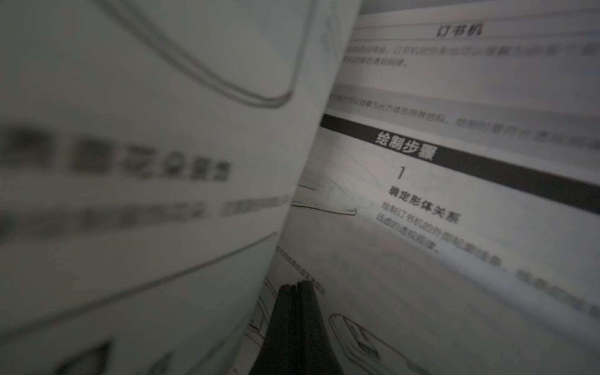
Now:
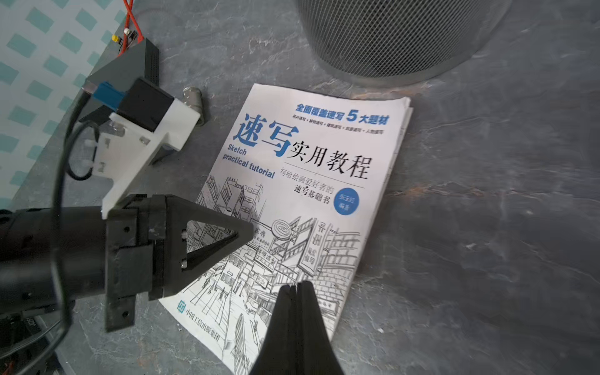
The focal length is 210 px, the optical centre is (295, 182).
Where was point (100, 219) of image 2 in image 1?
moved
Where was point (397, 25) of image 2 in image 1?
out of view
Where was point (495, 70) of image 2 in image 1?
out of view
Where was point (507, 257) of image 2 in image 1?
out of view
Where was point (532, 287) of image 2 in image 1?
out of view
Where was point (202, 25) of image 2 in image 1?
out of view
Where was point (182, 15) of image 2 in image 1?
out of view
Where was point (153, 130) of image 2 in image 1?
moved
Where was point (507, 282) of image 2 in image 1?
out of view
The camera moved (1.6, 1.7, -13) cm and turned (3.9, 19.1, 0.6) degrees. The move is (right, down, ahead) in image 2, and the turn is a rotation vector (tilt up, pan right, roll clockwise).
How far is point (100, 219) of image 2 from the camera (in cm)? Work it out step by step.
Match in image 1: it moved, so can't triangulate
Depth ≈ 14.1 cm
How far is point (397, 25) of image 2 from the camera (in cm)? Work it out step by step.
Match in image 1: out of view, so can't triangulate
Depth ≈ 16.6 cm
